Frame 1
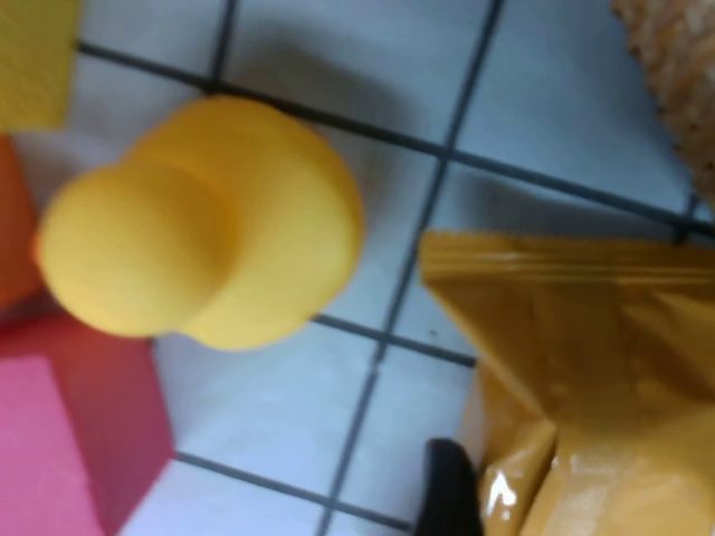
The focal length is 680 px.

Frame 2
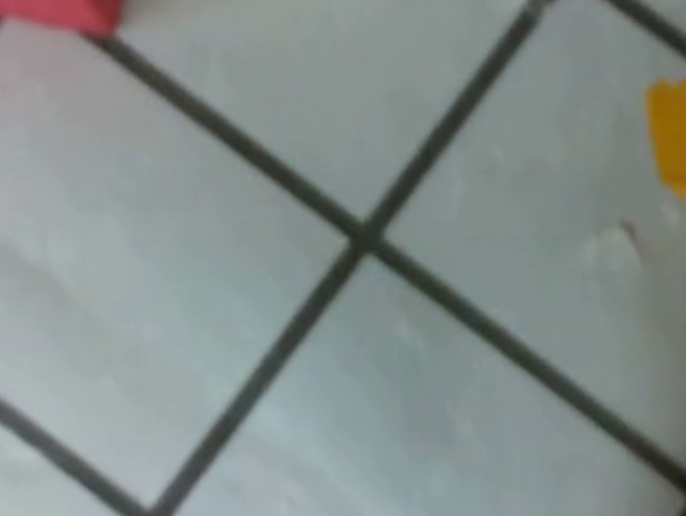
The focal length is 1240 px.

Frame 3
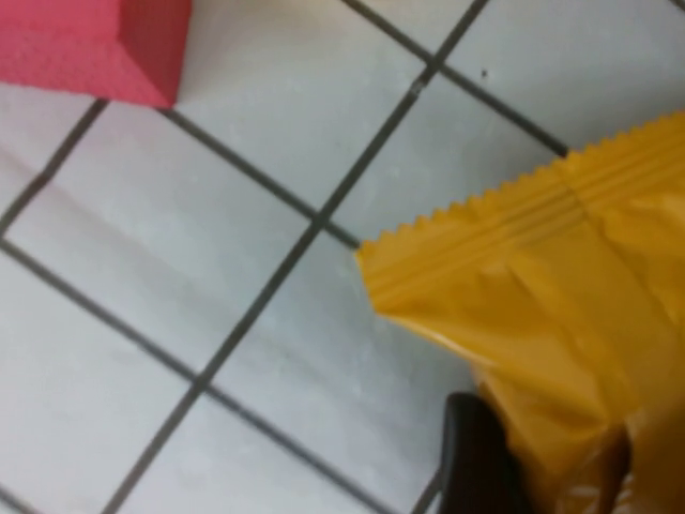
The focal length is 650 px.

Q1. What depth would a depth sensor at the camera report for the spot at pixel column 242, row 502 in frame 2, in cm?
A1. The depth is 14.4 cm.

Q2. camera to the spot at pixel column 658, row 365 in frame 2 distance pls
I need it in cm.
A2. Roughly 14.7 cm from the viewpoint.

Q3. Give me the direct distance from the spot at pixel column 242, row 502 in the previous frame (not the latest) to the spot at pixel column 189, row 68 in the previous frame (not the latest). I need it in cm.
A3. 5.2 cm or so.

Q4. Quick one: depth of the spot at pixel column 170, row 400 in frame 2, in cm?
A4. Depth: 14.5 cm.

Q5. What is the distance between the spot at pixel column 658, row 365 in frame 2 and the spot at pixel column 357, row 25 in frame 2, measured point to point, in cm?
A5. Approximately 5.4 cm.

